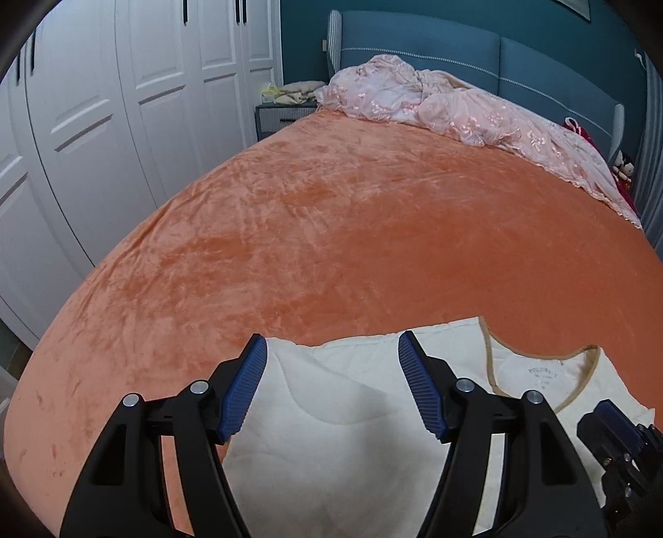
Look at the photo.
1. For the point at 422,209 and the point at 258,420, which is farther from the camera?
The point at 422,209.
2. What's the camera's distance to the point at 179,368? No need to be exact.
21 centimetres.
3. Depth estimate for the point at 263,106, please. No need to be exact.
130 centimetres.
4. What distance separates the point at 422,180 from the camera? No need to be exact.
49 centimetres.
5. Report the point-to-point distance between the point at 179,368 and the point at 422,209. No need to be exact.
42 centimetres.
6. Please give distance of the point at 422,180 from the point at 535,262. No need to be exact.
28 centimetres.
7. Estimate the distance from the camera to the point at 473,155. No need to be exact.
65 centimetres.
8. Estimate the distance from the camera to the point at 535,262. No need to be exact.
32 centimetres.
